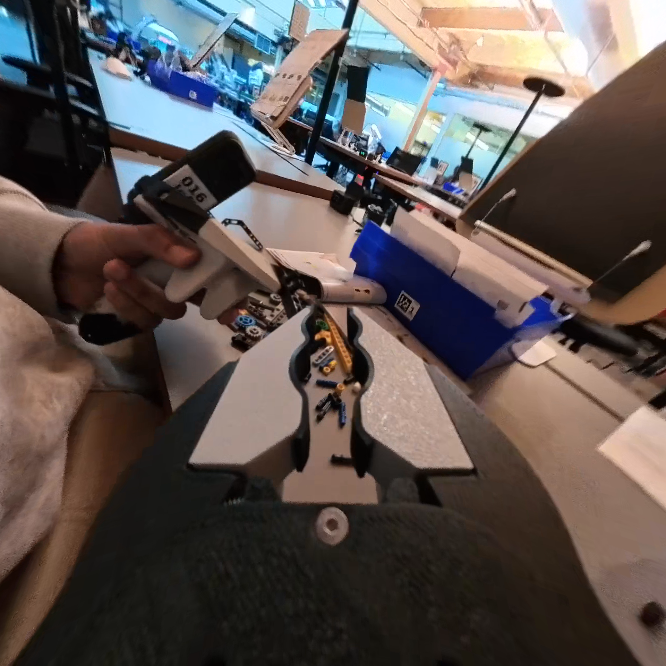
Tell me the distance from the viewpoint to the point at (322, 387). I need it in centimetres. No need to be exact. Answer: Roughly 27 cm.
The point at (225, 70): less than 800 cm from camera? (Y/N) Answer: Y.
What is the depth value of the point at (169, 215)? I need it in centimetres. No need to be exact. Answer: Roughly 18 cm.
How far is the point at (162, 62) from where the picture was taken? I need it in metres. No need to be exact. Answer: Roughly 1.49 m.
